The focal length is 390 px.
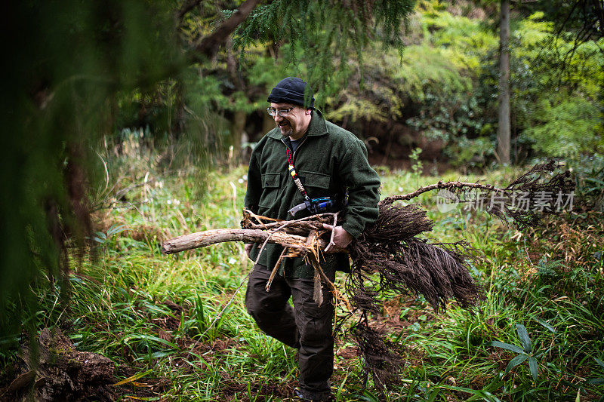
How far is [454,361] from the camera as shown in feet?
9.68

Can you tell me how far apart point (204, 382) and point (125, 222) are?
253cm

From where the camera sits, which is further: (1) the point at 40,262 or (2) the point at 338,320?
(2) the point at 338,320

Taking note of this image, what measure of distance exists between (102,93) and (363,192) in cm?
162

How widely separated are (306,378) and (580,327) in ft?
7.13

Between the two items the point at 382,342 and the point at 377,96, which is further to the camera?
the point at 377,96

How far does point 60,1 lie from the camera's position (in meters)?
1.08

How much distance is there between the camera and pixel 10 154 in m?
1.01

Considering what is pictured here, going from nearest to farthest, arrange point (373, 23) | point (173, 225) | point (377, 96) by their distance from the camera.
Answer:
point (373, 23) < point (173, 225) < point (377, 96)

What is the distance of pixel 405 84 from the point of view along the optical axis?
10.4 meters

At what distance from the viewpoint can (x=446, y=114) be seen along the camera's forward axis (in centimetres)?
1116

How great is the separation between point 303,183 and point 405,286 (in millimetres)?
952

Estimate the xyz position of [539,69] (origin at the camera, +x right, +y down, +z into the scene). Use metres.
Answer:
(3.27, -1.81, 5.33)

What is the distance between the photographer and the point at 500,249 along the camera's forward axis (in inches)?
160

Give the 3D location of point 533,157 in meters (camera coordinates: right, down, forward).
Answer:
(5.60, -1.06, 9.37)

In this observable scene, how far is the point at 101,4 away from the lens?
1.17 metres

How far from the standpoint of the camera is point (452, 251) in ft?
8.98

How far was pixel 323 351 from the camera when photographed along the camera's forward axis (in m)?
2.54

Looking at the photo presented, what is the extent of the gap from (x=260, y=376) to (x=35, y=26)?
2568mm

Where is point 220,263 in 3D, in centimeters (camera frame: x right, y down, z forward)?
(-93, 71, 441)

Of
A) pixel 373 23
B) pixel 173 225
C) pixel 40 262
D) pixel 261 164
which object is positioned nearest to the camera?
pixel 40 262

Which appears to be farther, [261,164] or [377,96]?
[377,96]

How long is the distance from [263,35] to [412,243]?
1.62m
